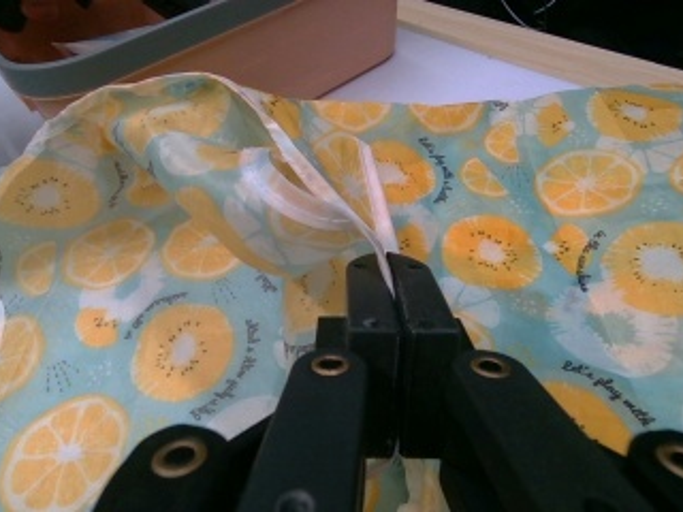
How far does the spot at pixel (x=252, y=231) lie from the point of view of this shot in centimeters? It's roughly 16.2 centimetres from the lens.
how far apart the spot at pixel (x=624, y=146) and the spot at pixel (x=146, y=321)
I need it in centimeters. Around 26.0 centimetres, point to point.
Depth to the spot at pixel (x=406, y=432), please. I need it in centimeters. Maybe 7.9 centimetres.
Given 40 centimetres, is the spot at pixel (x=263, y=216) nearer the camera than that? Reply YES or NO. YES.
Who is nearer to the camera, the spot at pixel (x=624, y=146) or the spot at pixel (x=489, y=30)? That's the spot at pixel (x=624, y=146).
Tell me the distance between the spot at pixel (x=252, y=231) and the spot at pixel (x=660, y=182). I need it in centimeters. approx 20.0 centimetres
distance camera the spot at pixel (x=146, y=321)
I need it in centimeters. The camera is 21.4 centimetres from the spot at pixel (x=146, y=321).
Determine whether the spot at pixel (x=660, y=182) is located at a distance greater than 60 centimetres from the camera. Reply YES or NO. NO.
